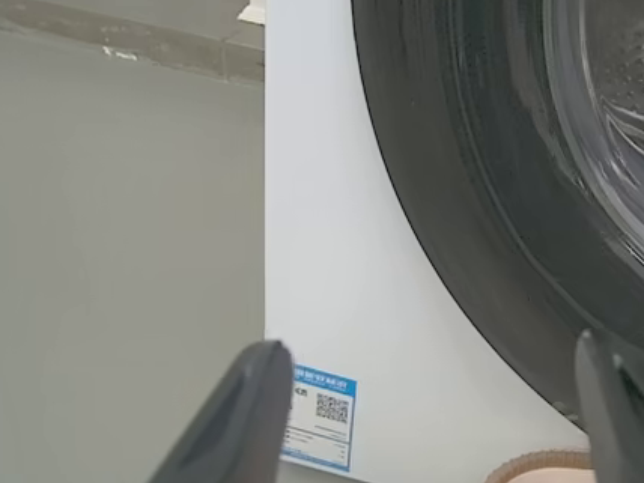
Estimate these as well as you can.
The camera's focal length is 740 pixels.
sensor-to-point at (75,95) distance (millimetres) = 981
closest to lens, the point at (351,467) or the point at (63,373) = point at (351,467)
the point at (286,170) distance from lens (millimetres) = 430
